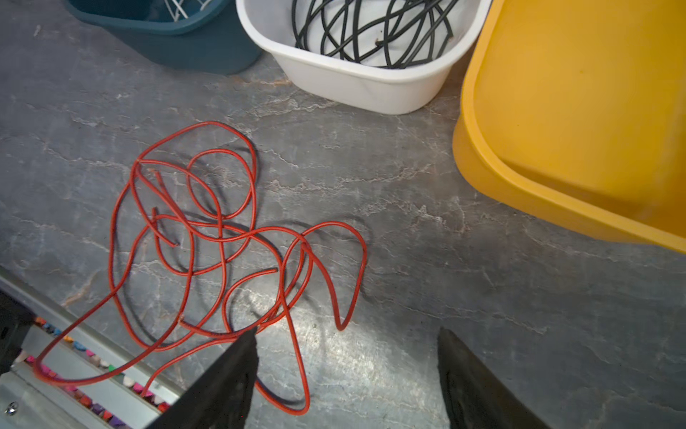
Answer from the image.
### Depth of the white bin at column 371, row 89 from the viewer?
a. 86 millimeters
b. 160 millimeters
b

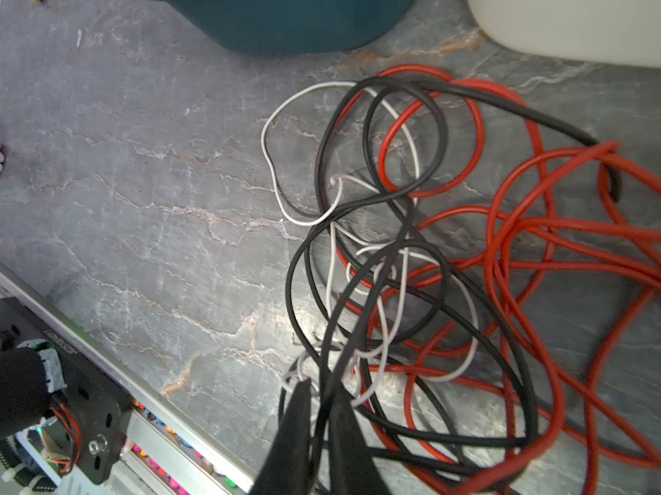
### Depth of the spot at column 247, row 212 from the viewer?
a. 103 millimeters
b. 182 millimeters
b

